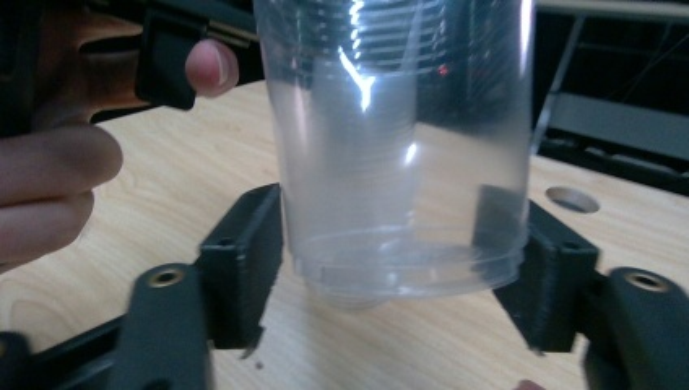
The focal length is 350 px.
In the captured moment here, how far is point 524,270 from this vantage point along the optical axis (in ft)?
0.271

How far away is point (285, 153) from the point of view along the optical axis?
8.0cm

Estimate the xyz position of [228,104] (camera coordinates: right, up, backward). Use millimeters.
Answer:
(-184, 143, -561)

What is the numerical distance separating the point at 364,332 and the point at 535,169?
1.023 ft

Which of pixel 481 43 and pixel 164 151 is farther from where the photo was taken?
pixel 164 151

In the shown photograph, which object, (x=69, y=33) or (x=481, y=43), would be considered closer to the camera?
(x=481, y=43)

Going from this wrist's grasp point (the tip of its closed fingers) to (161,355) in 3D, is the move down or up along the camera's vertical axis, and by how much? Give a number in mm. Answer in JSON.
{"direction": "down", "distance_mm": 18}

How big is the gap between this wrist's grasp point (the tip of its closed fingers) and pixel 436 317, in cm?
15.1

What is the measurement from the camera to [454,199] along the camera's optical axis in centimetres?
7.3

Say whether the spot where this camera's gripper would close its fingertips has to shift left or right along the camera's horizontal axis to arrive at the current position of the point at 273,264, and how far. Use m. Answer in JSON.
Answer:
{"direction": "left", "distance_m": 0.027}

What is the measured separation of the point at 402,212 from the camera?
72 mm

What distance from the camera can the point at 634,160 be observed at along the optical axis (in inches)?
68.53

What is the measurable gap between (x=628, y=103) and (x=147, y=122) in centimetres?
179.5

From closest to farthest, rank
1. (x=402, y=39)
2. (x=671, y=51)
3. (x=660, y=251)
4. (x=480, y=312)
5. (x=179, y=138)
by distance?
(x=402, y=39), (x=480, y=312), (x=660, y=251), (x=179, y=138), (x=671, y=51)

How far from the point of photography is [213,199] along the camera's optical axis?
337 millimetres

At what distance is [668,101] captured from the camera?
142.7 cm

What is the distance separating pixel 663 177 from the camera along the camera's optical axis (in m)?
1.627

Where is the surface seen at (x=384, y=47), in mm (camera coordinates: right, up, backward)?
(8, 28, -67)

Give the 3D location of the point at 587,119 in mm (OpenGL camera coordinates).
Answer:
(993, 306, -1430)

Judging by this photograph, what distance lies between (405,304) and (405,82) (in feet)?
0.653

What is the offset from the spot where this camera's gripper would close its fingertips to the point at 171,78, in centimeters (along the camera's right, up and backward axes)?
(-7.7, 5.2, -2.6)

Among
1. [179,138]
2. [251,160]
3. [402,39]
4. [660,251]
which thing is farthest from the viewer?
[179,138]

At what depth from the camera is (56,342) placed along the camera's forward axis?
205mm

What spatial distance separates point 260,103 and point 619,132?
4.797 ft

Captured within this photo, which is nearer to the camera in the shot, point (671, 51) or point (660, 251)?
point (660, 251)

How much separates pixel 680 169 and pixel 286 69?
2.196 meters

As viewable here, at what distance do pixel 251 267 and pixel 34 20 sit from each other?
106mm
